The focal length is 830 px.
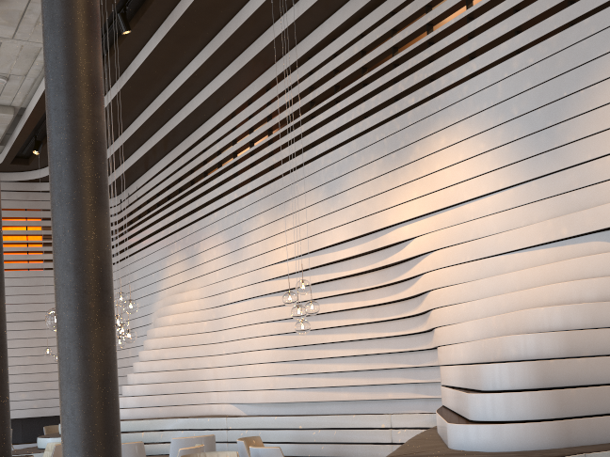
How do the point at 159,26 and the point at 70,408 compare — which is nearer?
the point at 70,408

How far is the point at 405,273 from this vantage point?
332 inches

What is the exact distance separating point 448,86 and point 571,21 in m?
1.50

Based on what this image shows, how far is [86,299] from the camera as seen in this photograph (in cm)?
537

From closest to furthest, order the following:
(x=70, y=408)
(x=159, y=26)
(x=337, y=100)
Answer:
1. (x=70, y=408)
2. (x=337, y=100)
3. (x=159, y=26)

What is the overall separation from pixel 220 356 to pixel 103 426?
699 centimetres

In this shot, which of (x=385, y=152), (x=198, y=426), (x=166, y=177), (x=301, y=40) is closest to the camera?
(x=385, y=152)

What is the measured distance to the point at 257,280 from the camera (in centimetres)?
1117

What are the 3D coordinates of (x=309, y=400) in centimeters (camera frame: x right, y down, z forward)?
(5, 218, 1040)

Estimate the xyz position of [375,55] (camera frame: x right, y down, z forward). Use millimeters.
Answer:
(737, -1790, 8901)

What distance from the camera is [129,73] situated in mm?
12186

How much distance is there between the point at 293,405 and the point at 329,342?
1188 mm

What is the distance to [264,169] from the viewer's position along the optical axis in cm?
1110

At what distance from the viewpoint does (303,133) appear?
1023 centimetres

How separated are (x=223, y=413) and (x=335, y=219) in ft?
13.8

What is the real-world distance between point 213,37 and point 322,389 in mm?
4673

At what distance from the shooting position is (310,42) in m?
10.0

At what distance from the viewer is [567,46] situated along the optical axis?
21.0 ft

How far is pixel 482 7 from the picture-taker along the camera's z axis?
24.2 feet

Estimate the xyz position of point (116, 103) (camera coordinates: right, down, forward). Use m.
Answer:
(-2.89, -1.89, 13.25)

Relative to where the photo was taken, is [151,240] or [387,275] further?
[151,240]

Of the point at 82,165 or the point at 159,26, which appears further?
the point at 159,26

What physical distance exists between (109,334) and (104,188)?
968mm
